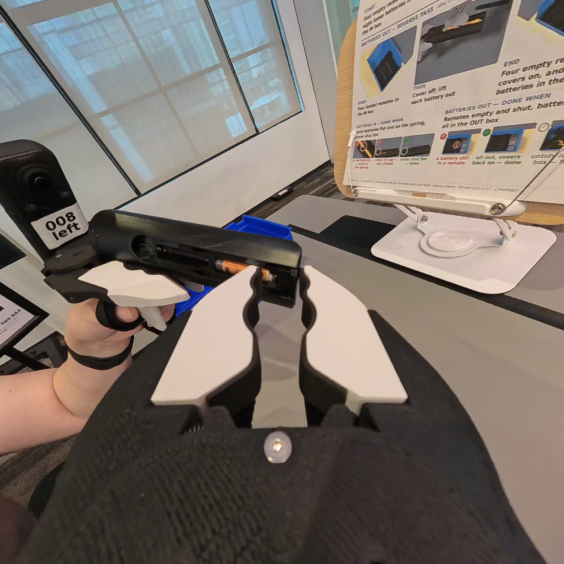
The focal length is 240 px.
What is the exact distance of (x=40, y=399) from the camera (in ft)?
1.074

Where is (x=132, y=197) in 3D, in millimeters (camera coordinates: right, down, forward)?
(-1545, -874, 2448)

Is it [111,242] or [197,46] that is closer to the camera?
[111,242]

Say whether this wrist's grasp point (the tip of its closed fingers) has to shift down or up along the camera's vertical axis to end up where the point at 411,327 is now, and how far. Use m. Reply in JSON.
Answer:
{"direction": "down", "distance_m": 0.070}

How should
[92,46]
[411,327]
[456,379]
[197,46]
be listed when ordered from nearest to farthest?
[456,379], [411,327], [92,46], [197,46]

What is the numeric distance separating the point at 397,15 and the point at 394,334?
0.400m

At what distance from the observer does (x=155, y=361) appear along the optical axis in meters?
0.074

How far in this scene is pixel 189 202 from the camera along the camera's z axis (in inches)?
105.53

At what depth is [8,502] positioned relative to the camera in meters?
0.306

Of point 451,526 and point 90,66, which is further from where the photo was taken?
point 90,66

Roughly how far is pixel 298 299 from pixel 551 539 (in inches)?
14.30

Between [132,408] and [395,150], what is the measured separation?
393mm

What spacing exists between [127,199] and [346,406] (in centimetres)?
299.5

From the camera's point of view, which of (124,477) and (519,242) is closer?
(124,477)

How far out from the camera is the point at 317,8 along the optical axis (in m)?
2.370

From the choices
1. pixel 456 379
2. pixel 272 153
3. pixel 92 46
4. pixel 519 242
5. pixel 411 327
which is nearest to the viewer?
pixel 456 379

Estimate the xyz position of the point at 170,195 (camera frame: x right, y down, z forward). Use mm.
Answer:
(-1212, -938, 2566)

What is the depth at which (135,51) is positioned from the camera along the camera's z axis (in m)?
2.097

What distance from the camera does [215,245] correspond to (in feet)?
0.499

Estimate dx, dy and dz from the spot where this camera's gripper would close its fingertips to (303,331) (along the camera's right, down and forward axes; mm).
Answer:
(37, 90, 254)

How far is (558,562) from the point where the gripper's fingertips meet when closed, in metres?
0.281

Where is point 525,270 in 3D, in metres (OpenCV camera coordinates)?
(0.338, -0.015, 0.327)

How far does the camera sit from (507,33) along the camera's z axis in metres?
0.213

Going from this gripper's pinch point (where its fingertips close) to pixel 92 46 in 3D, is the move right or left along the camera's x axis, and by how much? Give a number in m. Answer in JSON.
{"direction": "left", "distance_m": 1.567}

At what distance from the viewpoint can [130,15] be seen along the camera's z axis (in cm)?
200.5

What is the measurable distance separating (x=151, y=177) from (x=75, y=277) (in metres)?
2.817

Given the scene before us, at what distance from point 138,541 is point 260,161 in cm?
329.9
